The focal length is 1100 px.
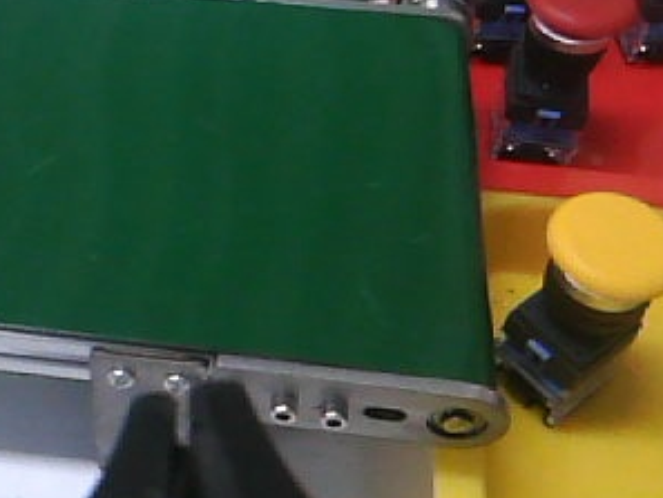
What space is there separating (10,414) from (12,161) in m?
0.086

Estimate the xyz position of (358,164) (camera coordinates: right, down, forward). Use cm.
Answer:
(0.8, -2.7, 34.7)

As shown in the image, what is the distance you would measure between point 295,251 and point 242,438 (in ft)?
0.736

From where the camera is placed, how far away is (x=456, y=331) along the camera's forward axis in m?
0.313

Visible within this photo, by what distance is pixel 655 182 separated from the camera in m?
0.414

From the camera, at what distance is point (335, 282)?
31.8 cm

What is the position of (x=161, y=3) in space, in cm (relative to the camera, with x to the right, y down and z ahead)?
(-5.9, -8.7, 38.0)

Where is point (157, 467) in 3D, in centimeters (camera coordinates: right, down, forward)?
(-1.5, 1.9, 9.4)

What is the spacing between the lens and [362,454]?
36.7 centimetres

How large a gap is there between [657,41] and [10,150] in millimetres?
283

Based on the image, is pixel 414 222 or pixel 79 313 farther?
pixel 414 222

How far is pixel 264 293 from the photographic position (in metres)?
0.313

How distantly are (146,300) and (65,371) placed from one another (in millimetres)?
30

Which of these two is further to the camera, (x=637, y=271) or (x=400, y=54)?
(x=400, y=54)

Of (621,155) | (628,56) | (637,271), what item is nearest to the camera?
(637,271)

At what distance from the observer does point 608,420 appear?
1.258 ft

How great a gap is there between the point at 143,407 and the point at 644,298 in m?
0.241

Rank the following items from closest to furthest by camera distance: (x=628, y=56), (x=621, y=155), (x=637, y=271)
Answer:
(x=637, y=271) → (x=621, y=155) → (x=628, y=56)

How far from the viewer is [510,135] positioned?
43.1 cm

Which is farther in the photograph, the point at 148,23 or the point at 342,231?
the point at 148,23

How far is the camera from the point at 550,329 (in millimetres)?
355

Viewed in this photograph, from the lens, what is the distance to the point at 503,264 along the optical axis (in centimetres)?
41.4
